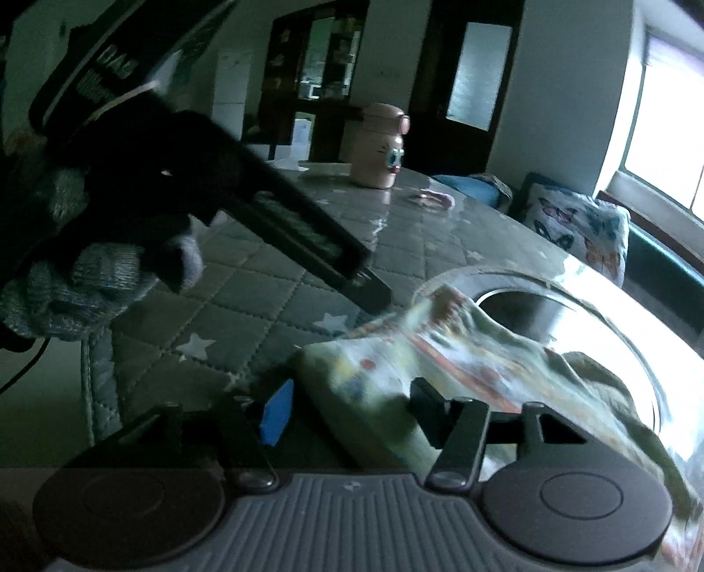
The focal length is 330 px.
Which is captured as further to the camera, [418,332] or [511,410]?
[418,332]

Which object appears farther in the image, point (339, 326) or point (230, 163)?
point (339, 326)

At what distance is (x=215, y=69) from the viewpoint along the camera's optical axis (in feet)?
11.476

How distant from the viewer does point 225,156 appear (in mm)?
88

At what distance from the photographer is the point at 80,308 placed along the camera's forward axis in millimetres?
106

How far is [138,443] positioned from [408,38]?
3.175 meters

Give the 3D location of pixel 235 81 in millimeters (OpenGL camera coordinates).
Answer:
(-1639, 3128, -3580)

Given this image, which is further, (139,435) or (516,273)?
(516,273)

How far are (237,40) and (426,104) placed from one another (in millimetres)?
3267

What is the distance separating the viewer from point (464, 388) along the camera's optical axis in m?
0.176

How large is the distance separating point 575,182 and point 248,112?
177.19 inches

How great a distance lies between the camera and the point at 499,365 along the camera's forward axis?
195 millimetres

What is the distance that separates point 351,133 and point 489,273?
9.930 ft

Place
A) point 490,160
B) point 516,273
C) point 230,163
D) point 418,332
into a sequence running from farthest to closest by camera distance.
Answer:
point 490,160, point 516,273, point 418,332, point 230,163

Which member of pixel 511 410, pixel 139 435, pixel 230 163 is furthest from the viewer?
pixel 511 410

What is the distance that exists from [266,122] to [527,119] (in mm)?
3835

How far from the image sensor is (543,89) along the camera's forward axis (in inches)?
58.39

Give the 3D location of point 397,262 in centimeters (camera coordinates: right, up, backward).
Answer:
(4.7, 4.3, -33.1)

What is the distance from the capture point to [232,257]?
28.2cm

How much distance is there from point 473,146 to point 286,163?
2.181 meters

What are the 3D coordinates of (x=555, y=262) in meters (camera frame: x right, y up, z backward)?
(0.336, 0.069, -0.459)

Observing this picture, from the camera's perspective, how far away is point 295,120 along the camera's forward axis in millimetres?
3948

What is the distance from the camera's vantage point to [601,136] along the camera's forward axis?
131.7 cm
